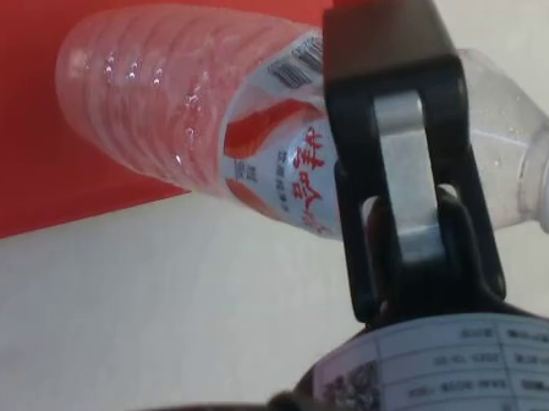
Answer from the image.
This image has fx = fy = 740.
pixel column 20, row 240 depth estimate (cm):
44.7
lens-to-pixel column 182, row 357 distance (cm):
53.0
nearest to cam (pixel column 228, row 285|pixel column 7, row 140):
pixel column 7, row 140
